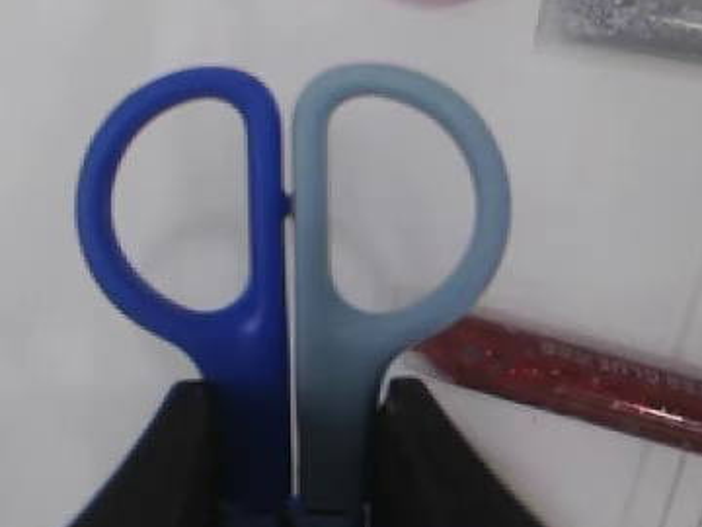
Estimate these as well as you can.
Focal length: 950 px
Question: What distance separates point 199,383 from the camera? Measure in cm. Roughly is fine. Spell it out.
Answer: Twelve centimetres

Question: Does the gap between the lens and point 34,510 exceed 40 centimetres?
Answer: No

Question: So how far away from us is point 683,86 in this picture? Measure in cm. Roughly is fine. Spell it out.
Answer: Nineteen centimetres

